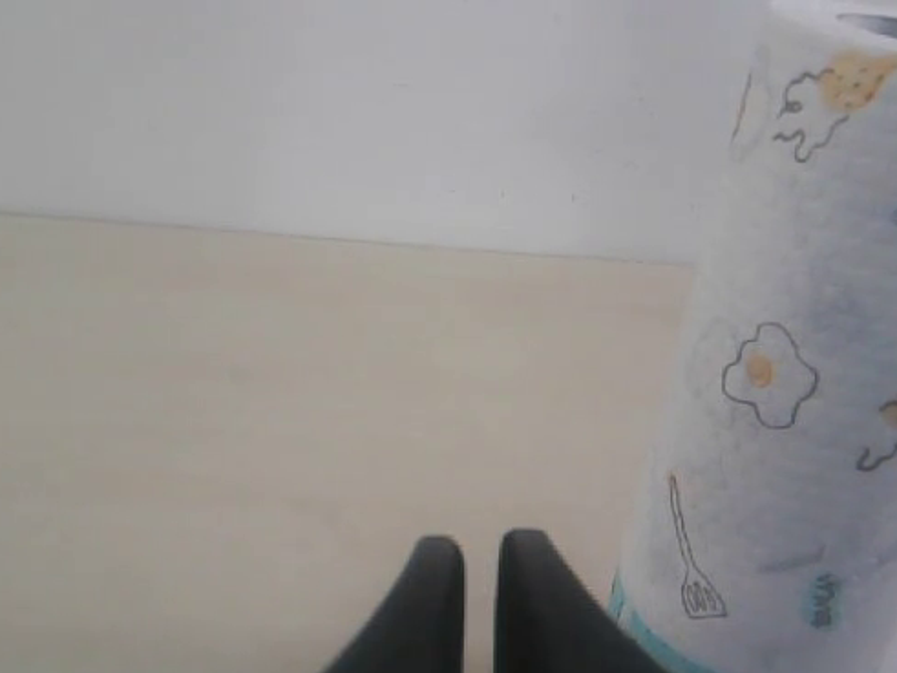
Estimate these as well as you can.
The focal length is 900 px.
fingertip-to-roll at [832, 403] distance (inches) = 4.6
